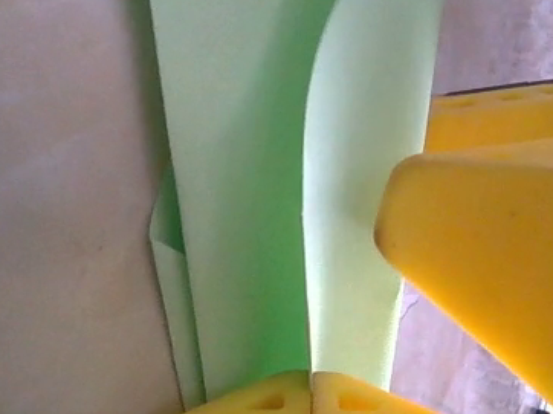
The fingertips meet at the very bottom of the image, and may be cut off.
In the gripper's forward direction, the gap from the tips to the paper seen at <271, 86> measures 0.5 inches.
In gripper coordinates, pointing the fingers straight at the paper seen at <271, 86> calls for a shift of 0.2 inches left and 1.9 inches up.
